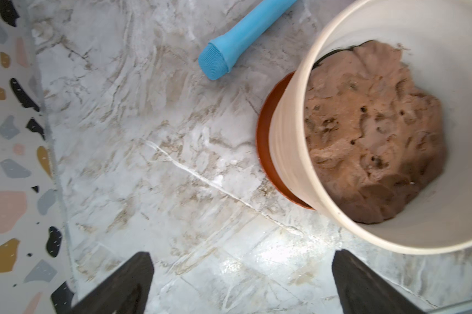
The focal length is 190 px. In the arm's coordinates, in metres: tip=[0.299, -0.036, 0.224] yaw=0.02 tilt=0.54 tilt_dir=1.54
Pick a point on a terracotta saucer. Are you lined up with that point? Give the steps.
Terracotta saucer: pixel (262, 143)
Going straight down, the gripper lands at: (239, 197)
Offset right in the picture ≈ 0.037 m
Offset up in the picture ≈ 0.083 m
Picture right, in the arm's axes = (cos(yaw), sin(yaw)) = (cos(0.02), sin(0.02)) = (1.000, 0.020)
Picture up, in the arm's axes = (-sin(yaw), cos(yaw)) = (-0.020, 1.000)
Move = offset right × picture right + offset up × picture up = 0.037 × (1.000, 0.020) + 0.083 × (-0.020, 1.000) = (0.035, 0.084) m
New position = tip + move = (0.299, -0.036) + (0.035, 0.084) = (0.334, 0.048) m
Distance to move = √(0.035² + 0.084²) = 0.091 m
Lined up (within 0.02 m)? 0.091 ≥ 0.02, so no
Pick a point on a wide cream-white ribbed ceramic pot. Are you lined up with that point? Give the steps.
Wide cream-white ribbed ceramic pot: pixel (452, 32)
Going straight down, the gripper lands at: (239, 197)
Offset right in the picture ≈ 0.204 m
Offset up in the picture ≈ 0.167 m
Picture right, in the arm's axes = (cos(yaw), sin(yaw)) = (cos(0.02), sin(0.02)) = (1.000, 0.020)
Picture up, in the arm's axes = (-sin(yaw), cos(yaw)) = (-0.020, 1.000)
Move = offset right × picture right + offset up × picture up = 0.204 × (1.000, 0.020) + 0.167 × (-0.020, 1.000) = (0.201, 0.171) m
New position = tip + move = (0.299, -0.036) + (0.201, 0.171) = (0.500, 0.135) m
Distance to move = √(0.201² + 0.171²) = 0.264 m
Lined up (within 0.02 m)? 0.264 ≥ 0.02, so no
